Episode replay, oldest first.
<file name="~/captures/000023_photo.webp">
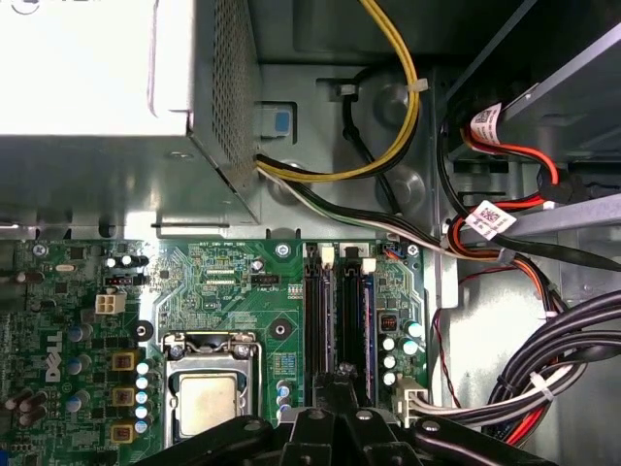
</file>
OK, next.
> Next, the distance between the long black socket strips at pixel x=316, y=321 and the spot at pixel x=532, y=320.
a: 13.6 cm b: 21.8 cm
a
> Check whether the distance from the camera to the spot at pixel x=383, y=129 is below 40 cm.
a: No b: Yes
b
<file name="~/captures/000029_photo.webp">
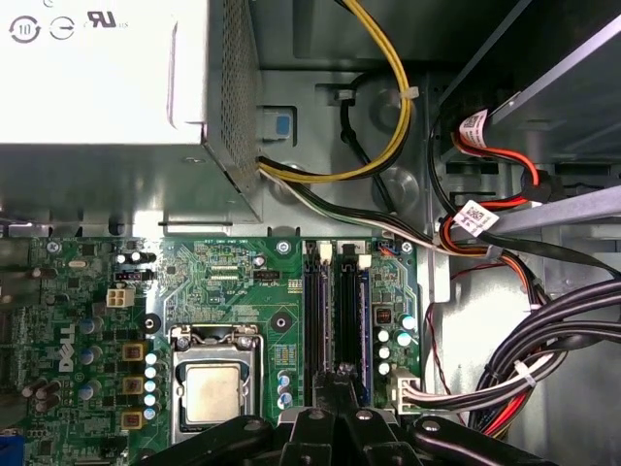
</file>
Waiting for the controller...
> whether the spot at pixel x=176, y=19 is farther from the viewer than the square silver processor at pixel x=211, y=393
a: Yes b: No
b
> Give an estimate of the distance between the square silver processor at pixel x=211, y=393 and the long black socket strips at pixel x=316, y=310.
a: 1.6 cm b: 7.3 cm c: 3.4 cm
b
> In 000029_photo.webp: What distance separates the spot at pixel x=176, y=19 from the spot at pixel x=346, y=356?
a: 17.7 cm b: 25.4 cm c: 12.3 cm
a
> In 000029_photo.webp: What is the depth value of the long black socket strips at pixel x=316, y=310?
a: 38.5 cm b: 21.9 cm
b
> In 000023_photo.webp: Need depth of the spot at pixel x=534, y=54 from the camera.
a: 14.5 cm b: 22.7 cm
a
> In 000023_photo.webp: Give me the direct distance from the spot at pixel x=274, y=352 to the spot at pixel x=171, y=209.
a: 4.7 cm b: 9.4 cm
b
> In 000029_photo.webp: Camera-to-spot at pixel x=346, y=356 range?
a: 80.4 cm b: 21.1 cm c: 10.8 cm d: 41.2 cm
b
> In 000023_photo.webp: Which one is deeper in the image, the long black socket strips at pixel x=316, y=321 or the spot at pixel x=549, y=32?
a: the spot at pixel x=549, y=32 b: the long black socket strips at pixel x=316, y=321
b
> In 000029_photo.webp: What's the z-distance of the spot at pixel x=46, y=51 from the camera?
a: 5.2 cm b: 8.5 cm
b
